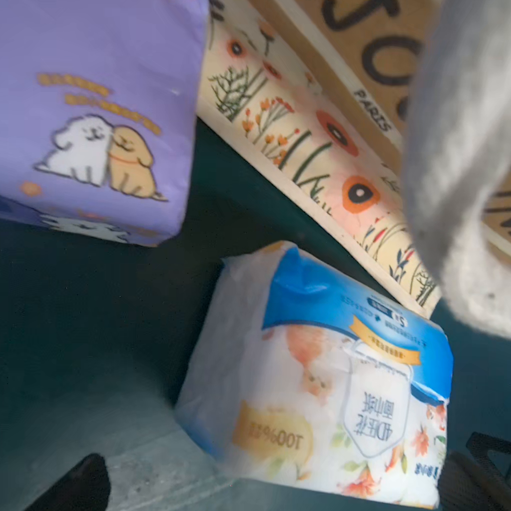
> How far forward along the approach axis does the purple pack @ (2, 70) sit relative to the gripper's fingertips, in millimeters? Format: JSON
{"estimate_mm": 46}
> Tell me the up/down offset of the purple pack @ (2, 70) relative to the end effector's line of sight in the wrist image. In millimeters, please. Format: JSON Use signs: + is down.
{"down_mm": -89}
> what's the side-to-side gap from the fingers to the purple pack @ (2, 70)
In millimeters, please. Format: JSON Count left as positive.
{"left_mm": 79}
